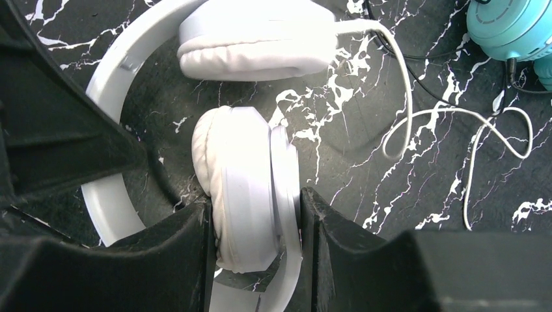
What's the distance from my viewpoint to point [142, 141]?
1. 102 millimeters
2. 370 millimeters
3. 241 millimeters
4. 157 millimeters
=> 3
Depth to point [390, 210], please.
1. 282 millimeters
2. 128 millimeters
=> 1
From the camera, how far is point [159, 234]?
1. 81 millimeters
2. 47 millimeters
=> 1
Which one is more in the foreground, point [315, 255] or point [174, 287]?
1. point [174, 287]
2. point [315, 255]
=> 1
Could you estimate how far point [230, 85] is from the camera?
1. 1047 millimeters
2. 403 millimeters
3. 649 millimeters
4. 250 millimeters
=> 4
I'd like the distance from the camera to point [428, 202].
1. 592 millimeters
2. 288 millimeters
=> 2
